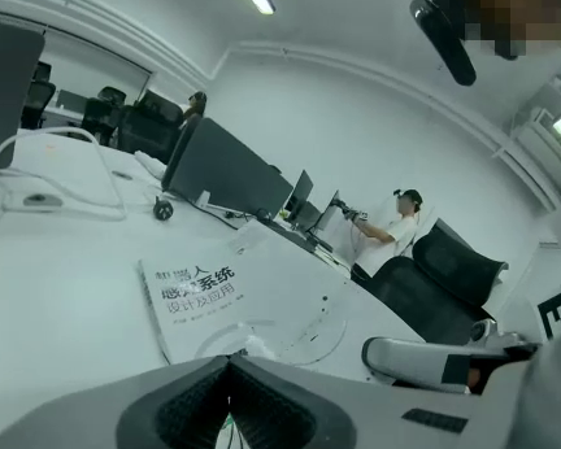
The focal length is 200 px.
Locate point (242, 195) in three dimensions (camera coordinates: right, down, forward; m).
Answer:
(-0.156, -0.125, 0.822)

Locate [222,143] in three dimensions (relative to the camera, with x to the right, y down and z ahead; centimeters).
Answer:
(-16.4, -25.3, 57.6)

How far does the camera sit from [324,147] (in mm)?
2536

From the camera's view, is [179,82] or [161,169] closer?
[161,169]

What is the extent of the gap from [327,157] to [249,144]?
1.102m

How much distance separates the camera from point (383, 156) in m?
2.337

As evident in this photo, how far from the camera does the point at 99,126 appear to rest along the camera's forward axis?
5.296ft

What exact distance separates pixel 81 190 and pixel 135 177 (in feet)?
0.957

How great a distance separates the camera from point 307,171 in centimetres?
257.7

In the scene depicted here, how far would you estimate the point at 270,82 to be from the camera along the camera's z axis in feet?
9.175

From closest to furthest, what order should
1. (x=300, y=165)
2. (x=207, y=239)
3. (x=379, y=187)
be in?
(x=207, y=239) → (x=379, y=187) → (x=300, y=165)

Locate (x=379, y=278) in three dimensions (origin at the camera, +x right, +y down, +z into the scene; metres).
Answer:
(0.396, 0.196, 0.751)

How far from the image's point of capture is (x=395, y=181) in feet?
7.505

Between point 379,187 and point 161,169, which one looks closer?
point 161,169

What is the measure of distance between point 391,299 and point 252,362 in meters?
0.697

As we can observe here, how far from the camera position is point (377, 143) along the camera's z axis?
2.364 meters

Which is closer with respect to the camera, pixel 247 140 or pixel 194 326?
pixel 194 326

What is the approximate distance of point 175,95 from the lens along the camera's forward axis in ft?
9.367

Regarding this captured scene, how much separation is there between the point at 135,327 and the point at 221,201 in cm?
63.2

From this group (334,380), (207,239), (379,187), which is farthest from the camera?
(379,187)

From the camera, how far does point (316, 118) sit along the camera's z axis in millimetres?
2582

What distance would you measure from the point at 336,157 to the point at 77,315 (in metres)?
2.699

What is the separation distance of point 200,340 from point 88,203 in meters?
0.324
